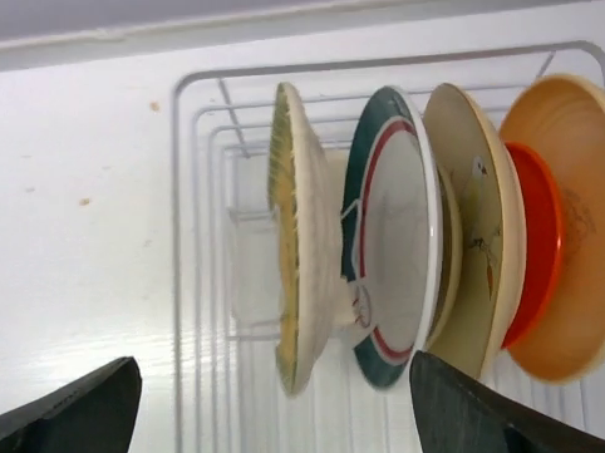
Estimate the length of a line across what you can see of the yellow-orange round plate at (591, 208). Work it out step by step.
Actual size ≈ 16.7 cm
Edge pixels: (576, 76), (583, 373)
Apparent size = √((583 − 576)² + (373 − 76)²) = 297 px
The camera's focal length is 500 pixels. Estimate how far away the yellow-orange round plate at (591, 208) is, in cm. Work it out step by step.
Distance = focal length × actual size ÷ apparent size = 500 × 16.7 ÷ 297 = 28.1 cm
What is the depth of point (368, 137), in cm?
36.3
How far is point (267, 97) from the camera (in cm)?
47.2
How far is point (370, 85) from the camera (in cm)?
46.7
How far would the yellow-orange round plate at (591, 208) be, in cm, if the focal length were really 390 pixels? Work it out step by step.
Distance = focal length × actual size ÷ apparent size = 390 × 16.7 ÷ 297 = 21.9 cm
